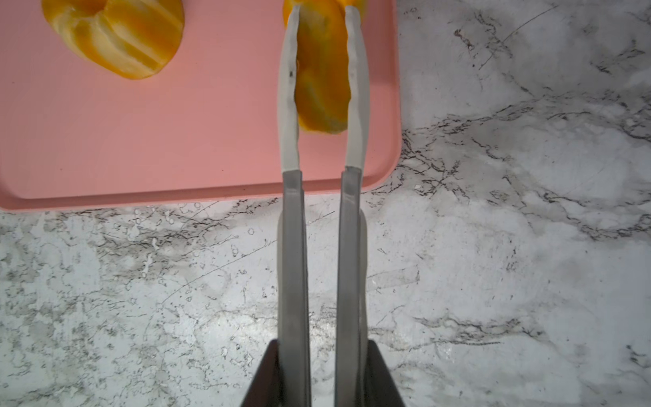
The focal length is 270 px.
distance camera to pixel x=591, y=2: 19.5 cm
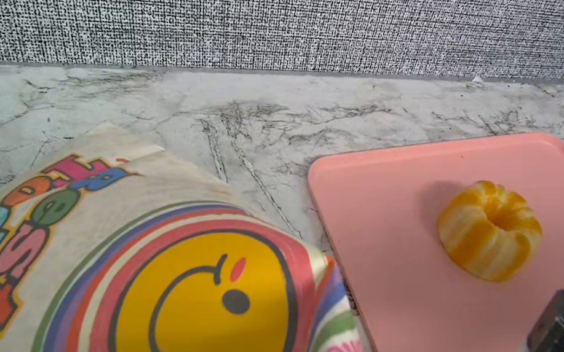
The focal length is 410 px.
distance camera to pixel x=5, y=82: 45.0 cm
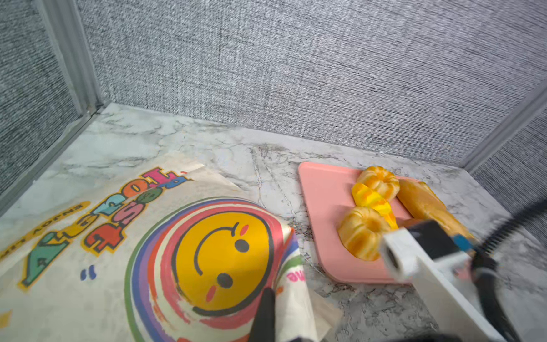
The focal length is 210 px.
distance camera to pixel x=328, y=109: 61.0 cm
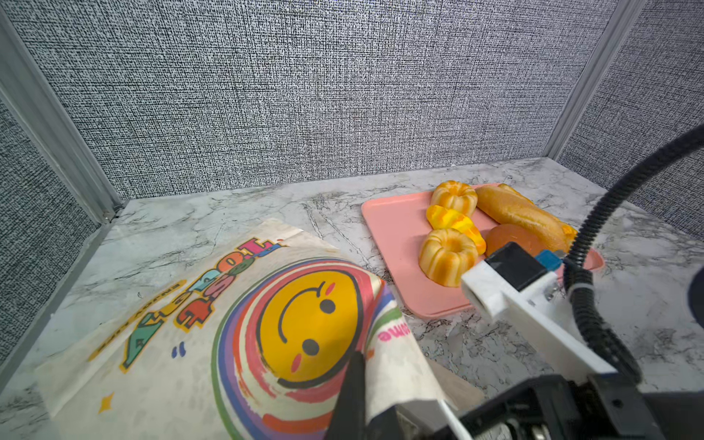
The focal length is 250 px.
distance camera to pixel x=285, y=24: 44.3 cm
